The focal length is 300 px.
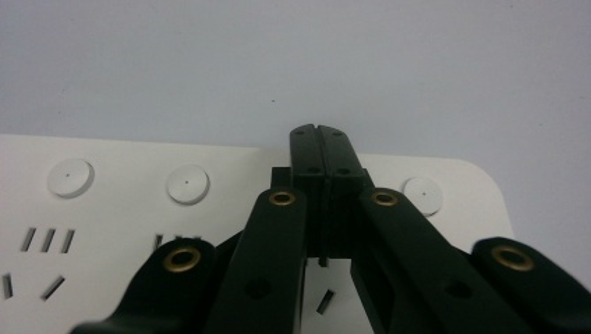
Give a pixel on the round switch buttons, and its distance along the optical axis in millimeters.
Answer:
(187, 184), 106 millimeters

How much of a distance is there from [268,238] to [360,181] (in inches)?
1.24

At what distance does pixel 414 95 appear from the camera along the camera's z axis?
6.57 inches

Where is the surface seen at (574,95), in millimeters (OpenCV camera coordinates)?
(159, -41, 171)

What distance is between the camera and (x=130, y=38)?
177 millimetres

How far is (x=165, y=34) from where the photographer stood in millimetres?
179

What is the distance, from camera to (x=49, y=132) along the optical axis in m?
0.15

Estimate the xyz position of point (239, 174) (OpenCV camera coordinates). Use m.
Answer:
(-0.020, 0.003, 0.110)

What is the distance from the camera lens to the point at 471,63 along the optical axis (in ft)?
0.58

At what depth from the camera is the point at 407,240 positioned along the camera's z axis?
2.42 inches

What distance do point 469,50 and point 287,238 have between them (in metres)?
0.18

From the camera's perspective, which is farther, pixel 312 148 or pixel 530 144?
pixel 530 144

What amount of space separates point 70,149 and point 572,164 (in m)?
0.23

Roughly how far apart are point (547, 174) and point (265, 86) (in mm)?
150

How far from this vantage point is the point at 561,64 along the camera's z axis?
18.1 centimetres

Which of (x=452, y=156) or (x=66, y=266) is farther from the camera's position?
(x=452, y=156)

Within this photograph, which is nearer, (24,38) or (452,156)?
(452,156)

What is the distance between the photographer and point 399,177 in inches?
4.36
